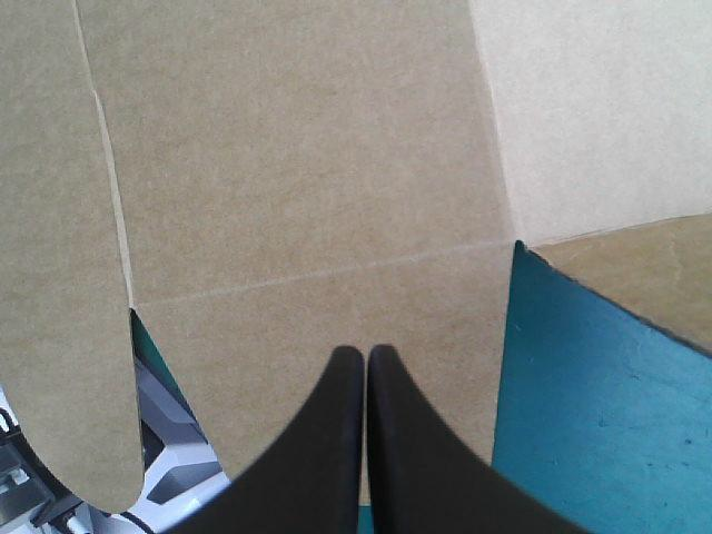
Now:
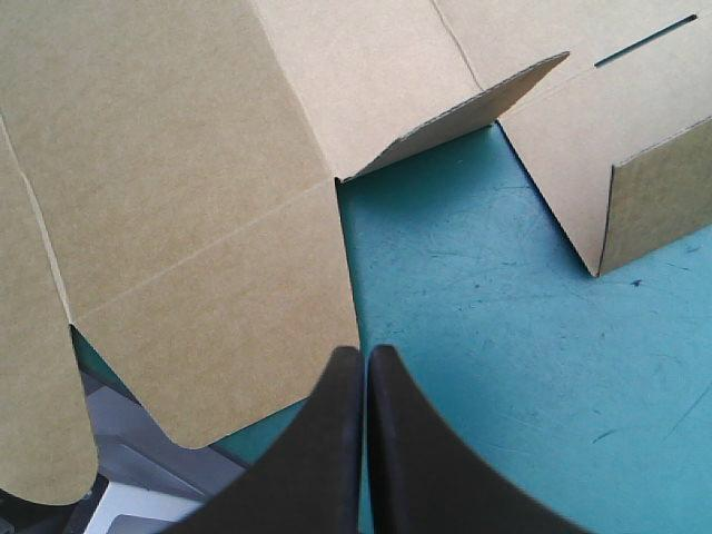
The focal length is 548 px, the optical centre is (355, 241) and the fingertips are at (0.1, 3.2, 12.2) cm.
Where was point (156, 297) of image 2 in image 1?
[234, 314]
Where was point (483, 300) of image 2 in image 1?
[690, 465]
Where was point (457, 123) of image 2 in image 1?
out of view
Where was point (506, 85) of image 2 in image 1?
out of view
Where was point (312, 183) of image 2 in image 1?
[478, 238]
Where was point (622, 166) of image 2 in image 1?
out of view
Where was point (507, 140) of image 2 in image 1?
out of view
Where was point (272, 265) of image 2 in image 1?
[390, 329]
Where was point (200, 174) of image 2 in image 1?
[317, 169]
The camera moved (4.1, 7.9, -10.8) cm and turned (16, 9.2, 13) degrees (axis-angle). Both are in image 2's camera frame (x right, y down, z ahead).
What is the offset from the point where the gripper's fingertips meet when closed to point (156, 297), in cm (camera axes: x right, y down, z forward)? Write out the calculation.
Same point in image 1: (234, 314)
Lens distortion: small
With the camera's turn undone = (234, 314) rotated by (-16, -9.2, -13) degrees = (164, 529)
Disparity in y = 529 - 297 = 232 px
Pixels from centre = 529 - 241 = 288 px
Depth = (focal length * move down - pixels from centre * move ahead) / disparity = (548 * 7.9 - 288 * (-10.8)) / 232 = (4329.2 - (-3110.4)) / 232 = 7439.6 / 232 = 32.1 cm
Right of the camera = (x - centre x) * depth / focal length = (156 - 355) * 32.1 / 548 = -11.7 cm
Down from the camera = (y - centre y) * depth / focal length = (297 - 241) * 32.1 / 548 = 3.3 cm
From the fingertips = (right, down, depth) - fingertips = (-11.7, 3.3, 32.1) - (0.1, 3.2, 12.2) = (-11.8, 0.1, 19.9) cm
Is that point where the fingertips would close? no
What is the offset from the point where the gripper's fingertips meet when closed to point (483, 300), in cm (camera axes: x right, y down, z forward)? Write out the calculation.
Same point in image 1: (690, 465)
Lens distortion: small
With the camera's turn undone = (690, 465) rotated by (-16, -9.2, -13) degrees = (676, 556)
Disparity in y = 556 - 300 = 256 px
Pixels from centre = 556 - 241 = 315 px
Depth = (focal length * move down - pixels from centre * move ahead) / disparity = (548 * 7.9 - 315 * (-10.8)) / 256 = (4329.2 - (-3402)) / 256 = 7731.2 / 256 = 30.2 cm
Right of the camera = (x - centre x) * depth / focal length = (483 - 355) * 30.2 / 548 = 7.1 cm
Down from the camera = (y - centre y) * depth / focal length = (300 - 241) * 30.2 / 548 = 3.3 cm
From the fingertips = (right, down, depth) - fingertips = (7.1, 3.3, 30.2) - (0.1, 3.2, 12.2) = (7.0, 0.1, 18.0) cm
Is that point where the fingertips would close? no
